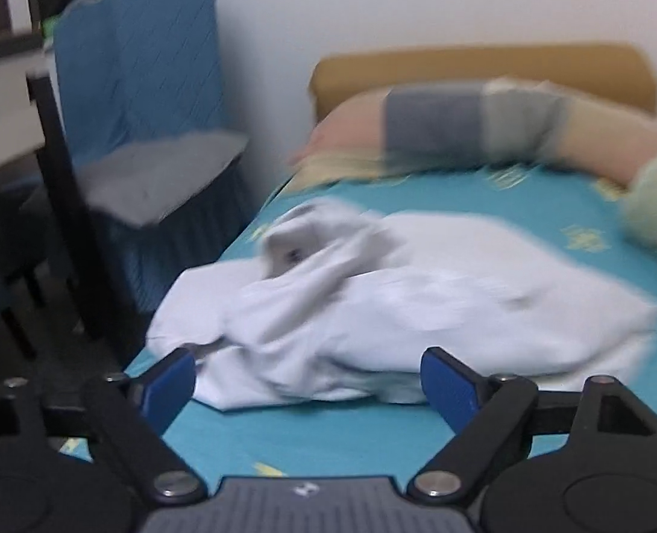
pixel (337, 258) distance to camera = 0.312 metres.
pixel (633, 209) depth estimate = 0.405 metres.
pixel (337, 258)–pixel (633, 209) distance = 0.343 metres.
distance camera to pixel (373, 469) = 0.254 metres.
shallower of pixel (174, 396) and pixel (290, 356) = Pixel (174, 396).
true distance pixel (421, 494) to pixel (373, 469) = 0.218 metres.
